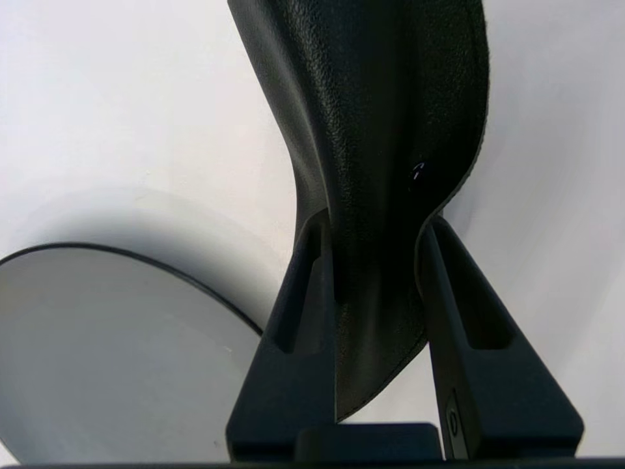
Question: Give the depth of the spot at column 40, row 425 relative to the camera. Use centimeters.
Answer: 28.7 centimeters

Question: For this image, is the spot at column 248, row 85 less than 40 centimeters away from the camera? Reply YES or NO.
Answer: YES

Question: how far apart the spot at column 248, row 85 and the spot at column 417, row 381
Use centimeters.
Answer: 16.1 centimeters

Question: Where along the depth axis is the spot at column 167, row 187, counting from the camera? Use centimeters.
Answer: 20.6 centimeters

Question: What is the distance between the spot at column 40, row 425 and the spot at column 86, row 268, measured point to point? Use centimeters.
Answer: 14.3 centimeters

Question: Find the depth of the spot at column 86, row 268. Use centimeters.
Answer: 21.9 centimeters

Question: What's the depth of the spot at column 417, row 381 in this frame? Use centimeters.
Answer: 20.8 centimeters

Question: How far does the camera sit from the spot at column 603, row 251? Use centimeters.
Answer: 15.9 centimeters

